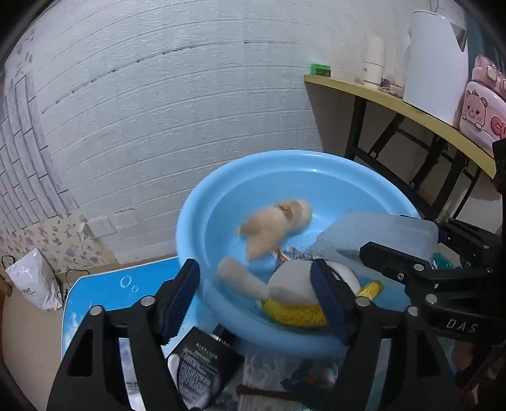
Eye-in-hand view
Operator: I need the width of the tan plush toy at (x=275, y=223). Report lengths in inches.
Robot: 1.9 inches
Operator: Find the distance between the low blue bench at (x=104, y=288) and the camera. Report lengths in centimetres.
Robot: 20.7 centimetres
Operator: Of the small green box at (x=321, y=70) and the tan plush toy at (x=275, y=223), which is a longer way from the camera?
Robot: the small green box
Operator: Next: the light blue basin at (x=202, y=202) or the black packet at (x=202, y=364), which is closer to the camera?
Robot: the black packet
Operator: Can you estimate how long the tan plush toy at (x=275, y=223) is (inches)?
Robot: 3.5 inches
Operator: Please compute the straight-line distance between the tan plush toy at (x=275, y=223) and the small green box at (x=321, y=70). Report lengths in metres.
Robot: 0.528 metres
